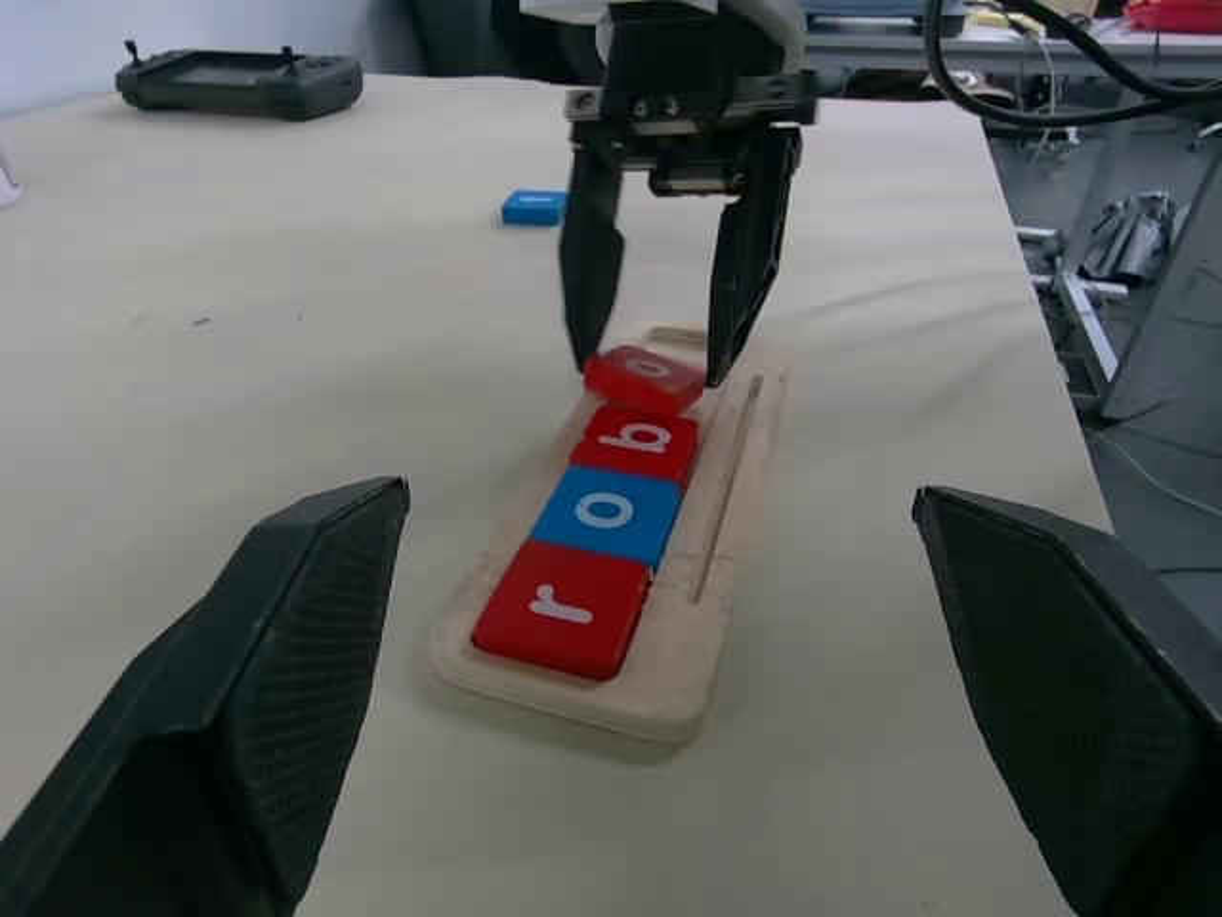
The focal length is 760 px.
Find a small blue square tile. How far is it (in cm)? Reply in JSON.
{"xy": [600, 511], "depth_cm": 17.6}
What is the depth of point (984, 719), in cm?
8.5
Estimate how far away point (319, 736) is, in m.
0.072
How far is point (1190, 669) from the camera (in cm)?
5.9
